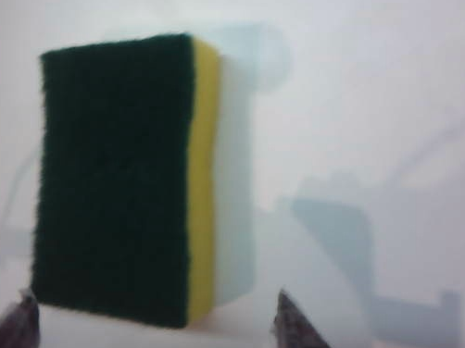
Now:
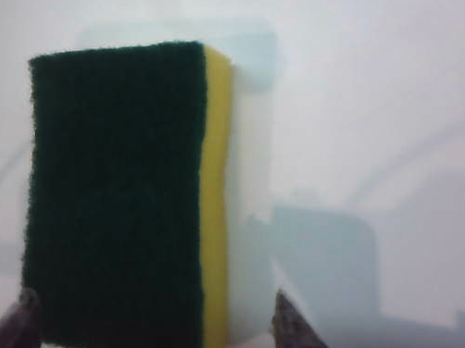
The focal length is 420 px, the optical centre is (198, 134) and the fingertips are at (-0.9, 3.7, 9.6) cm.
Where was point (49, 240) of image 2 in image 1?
[60, 216]
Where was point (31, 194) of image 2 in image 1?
[41, 176]
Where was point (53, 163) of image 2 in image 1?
[61, 146]
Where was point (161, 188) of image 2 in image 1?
[154, 166]
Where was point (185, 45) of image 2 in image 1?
[175, 37]
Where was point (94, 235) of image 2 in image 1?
[96, 211]
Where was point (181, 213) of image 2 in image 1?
[171, 187]
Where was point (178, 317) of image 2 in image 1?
[168, 278]
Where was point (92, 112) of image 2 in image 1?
[94, 100]
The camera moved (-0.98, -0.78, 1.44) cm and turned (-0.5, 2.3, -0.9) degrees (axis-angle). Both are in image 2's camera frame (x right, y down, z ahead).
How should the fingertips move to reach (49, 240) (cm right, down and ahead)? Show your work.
Match in image 1: (60, 216)
Lens distortion: small
Without the rotation = (60, 216) rotated by (0.5, -2.3, 0.9) degrees = (40, 211)
Disparity in y = 211 − 240 = -29 px
Pixels from centre = 211 − 134 = 77 px
Depth = (focal length × move down − pixels from centre × move ahead) / disparity = (420 × (-0.78) − 77 × 1.44) / (-29) = (-327.6 − 110.88) / (-29) = -438.48 / (-29) = 15.1 cm
Right of the camera = (x − centre x) × depth / focal length = (49 − 198) × 15.1 / 420 = -5.4 cm
Down from the camera = (y − centre y) × depth / focal length = (240 − 134) × 15.1 / 420 = 3.8 cm
From the fingertips = (right, down, depth) − fingertips = (-5.4, 3.8, 15.1) − (-0.9, 3.7, 9.6) = (-4.5, 0.1, 5.5) cm
If I closed now, would that point be between the fingertips? no
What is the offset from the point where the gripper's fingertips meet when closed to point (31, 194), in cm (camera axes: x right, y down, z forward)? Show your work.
Match in image 1: (41, 176)
Lens distortion: small
Without the rotation = (41, 176) rotated by (0.5, -2.3, 0.9) degrees = (21, 170)
Disparity in y = 170 − 194 = -24 px
Pixels from centre = 170 − 134 = 36 px
Depth = (focal length × move down − pixels from centre × move ahead) / disparity = (420 × (-0.78) − 36 × 1.44) / (-24) = (-327.6 − 51.84) / (-24) = -379.44 / (-24) = 15.8 cm
Right of the camera = (x − centre x) × depth / focal length = (31 − 198) × 15.8 / 420 = -6.3 cm
Down from the camera = (y − centre y) × depth / focal length = (194 − 134) × 15.8 / 420 = 2.3 cm
From the fingertips = (right, down, depth) − fingertips = (-6.3, 2.3, 15.8) − (-0.9, 3.7, 9.6) = (-5.4, -1.4, 6.2) cm
If I closed now, would that point be between the fingertips? no
